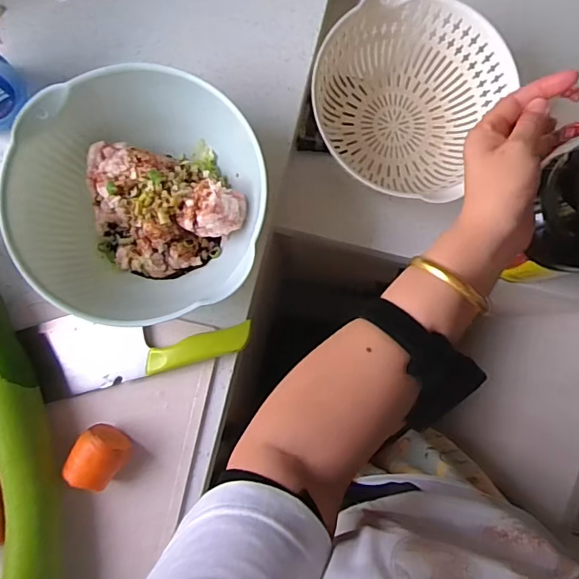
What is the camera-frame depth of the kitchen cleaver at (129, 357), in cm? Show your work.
Edges: (35, 372), (250, 320)
Physical size parallel to the image plane ≈ 24.5 cm
Size in pixels = √((250 - 35)² + (372 - 320)²) = 221 px
Focal length ≈ 480 px
Depth = focal length × physical size / size in pixels = 480 × 24.5 / 221 = 53.2 cm
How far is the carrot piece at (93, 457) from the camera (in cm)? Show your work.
Edges: (115, 427), (78, 489)
Physical size parallel to the image plane ≈ 7.6 cm
Size in pixels = √((115 - 78)² + (489 - 427)²) = 72 px
Depth = focal length × physical size / size in pixels = 480 × 7.6 / 72 = 50.7 cm
